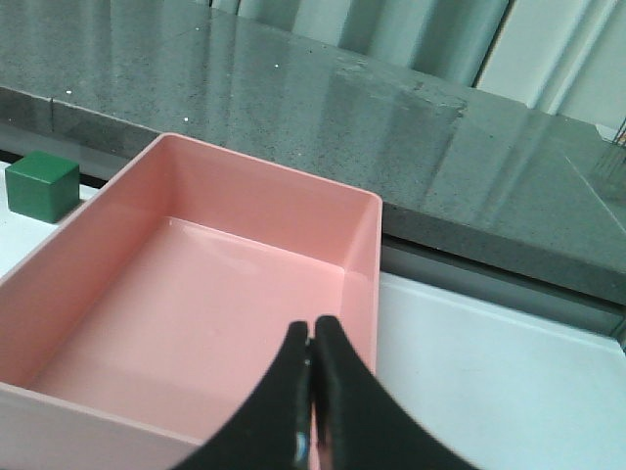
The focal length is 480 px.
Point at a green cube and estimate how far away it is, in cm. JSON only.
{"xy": [42, 180], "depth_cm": 47.6}
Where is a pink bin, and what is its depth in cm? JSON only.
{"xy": [147, 317], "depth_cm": 42.3}
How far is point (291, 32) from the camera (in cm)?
107.4
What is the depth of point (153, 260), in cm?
48.4
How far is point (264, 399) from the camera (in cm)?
7.9
